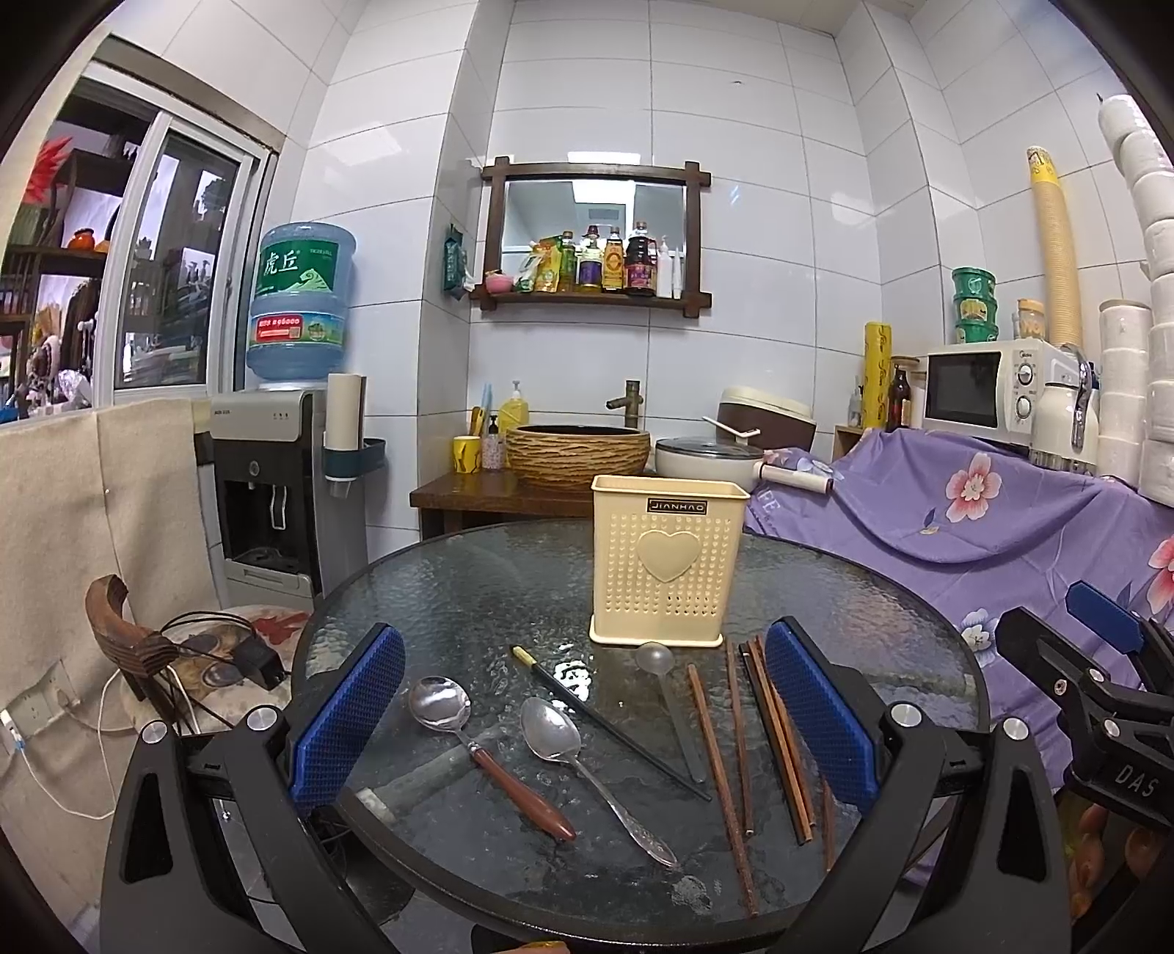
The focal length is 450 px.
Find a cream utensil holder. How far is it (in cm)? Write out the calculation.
Pixel: (666, 562)
Edge pixels: (594, 559), (734, 566)
Apparent span = sqrt((734 - 594)**2 + (566 - 559)**2) = 140 px
Physical span ~ 13.0 cm
Depth = focal length * physical span / apparent span = 450 * 13.0 / 140 = 41.8 cm
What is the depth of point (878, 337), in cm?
116.3
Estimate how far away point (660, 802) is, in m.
0.228
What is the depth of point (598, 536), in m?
0.401
